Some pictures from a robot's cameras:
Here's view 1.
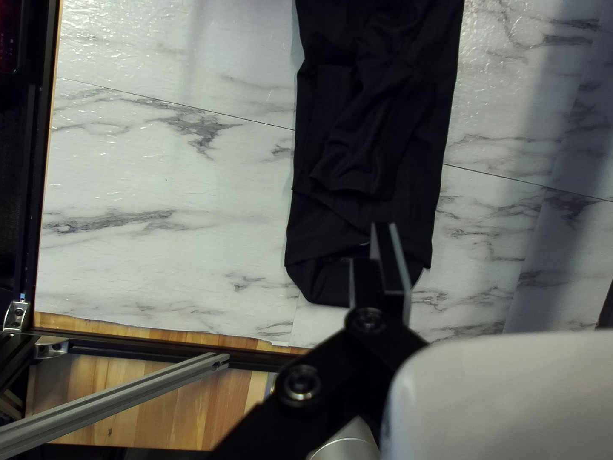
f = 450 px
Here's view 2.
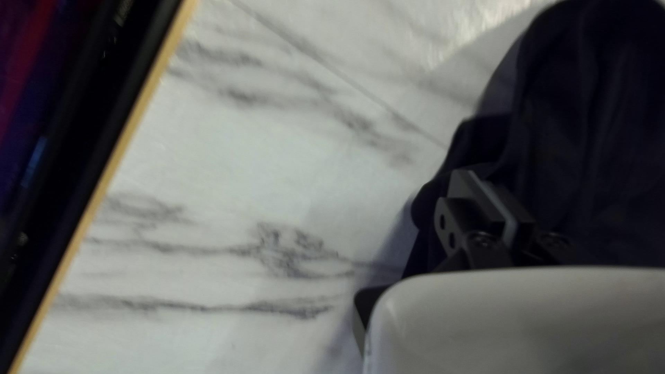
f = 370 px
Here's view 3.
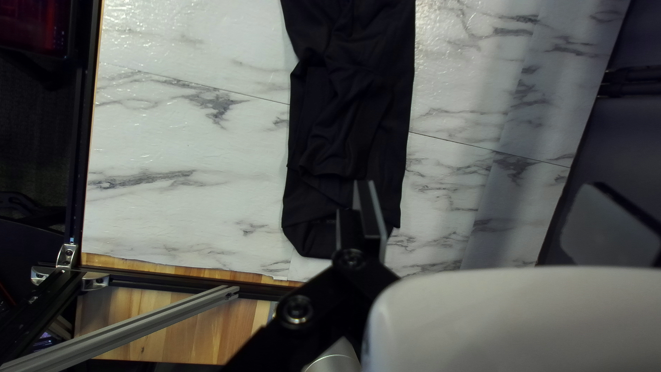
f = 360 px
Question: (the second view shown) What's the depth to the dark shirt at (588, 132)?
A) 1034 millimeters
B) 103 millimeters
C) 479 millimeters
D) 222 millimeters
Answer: D

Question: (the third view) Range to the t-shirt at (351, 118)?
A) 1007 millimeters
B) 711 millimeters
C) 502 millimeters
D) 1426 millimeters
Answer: C

